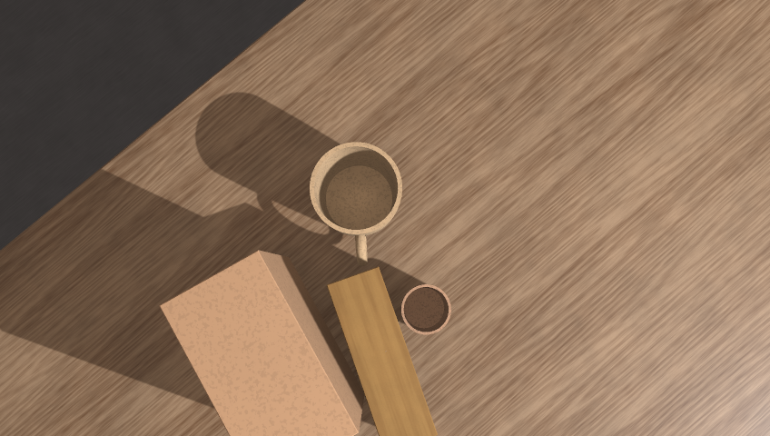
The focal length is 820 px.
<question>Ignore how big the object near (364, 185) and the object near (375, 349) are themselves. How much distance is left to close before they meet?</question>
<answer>6 mm</answer>
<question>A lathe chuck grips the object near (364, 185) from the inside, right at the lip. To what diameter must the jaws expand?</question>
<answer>81 mm</answer>
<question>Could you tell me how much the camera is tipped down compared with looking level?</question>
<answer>86°</answer>
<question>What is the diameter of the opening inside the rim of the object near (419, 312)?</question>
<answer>46 mm</answer>
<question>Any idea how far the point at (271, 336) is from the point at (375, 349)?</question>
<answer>135 mm</answer>
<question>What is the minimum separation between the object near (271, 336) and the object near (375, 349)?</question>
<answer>7 mm</answer>
